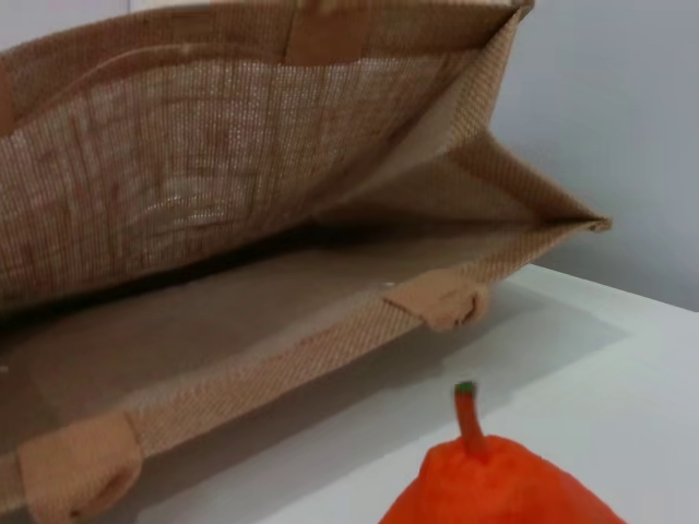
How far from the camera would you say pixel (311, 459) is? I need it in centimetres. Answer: Pixel (311, 459) sits about 29.2 centimetres away.
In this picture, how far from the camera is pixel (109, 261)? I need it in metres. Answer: 0.438 metres.
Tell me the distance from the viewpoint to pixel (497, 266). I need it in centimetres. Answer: Looks like 37.8 centimetres.
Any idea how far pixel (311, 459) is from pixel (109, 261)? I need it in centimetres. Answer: I'd say 22.2 centimetres.
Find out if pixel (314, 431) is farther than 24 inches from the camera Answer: no
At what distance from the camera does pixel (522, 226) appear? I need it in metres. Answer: Its depth is about 0.425 metres.
